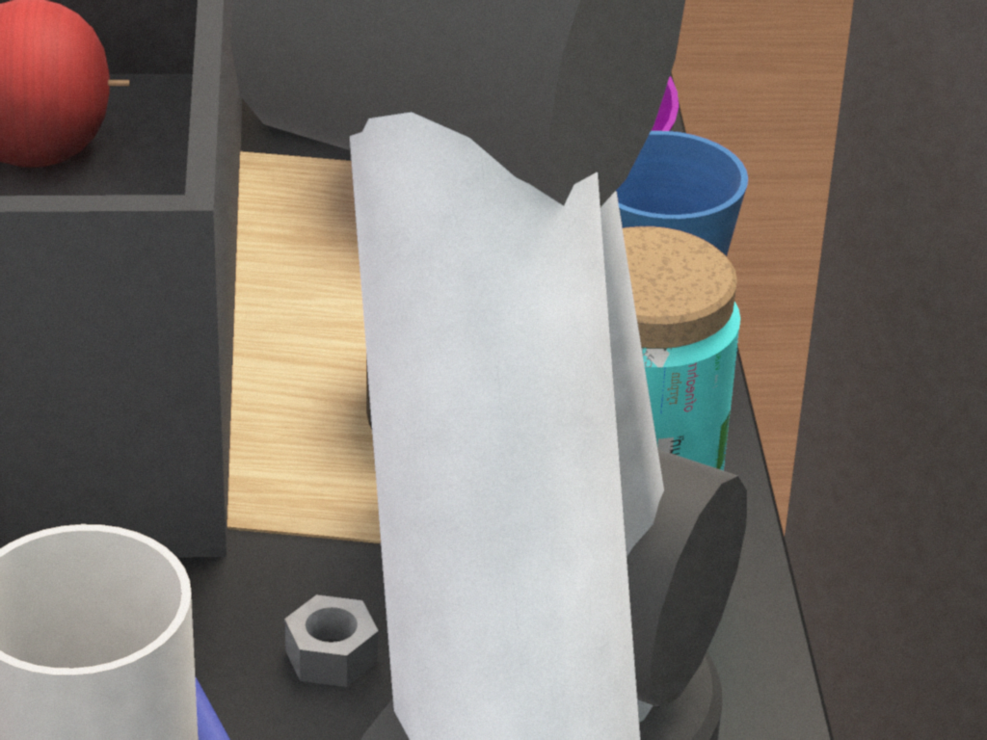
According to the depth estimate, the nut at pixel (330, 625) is 103.0cm from the camera.
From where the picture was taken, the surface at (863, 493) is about 173.1cm away.
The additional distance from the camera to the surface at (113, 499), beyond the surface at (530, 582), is 38.2cm.
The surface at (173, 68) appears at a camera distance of 137.8cm.
